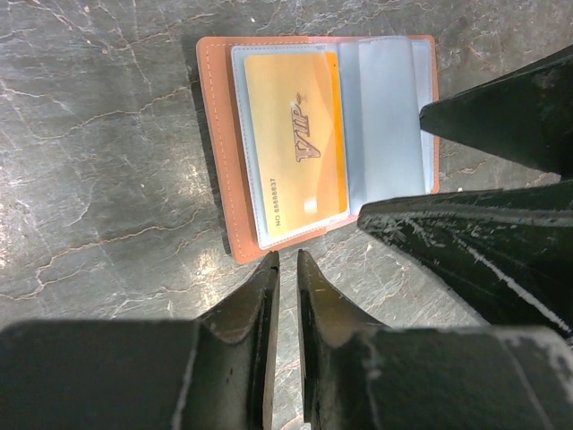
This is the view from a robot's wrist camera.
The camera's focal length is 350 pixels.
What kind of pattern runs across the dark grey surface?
Thin, irregular marble-like veins
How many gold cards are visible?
One
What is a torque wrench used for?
It is used to tighten a bolt or nut to a specific torque.
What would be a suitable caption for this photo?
An open card holder with a gold card inside lies on a dark veined surface near a black gripper.
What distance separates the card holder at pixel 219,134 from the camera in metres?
approximately 0.158 meters
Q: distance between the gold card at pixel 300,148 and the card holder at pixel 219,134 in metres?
approximately 0.042 meters
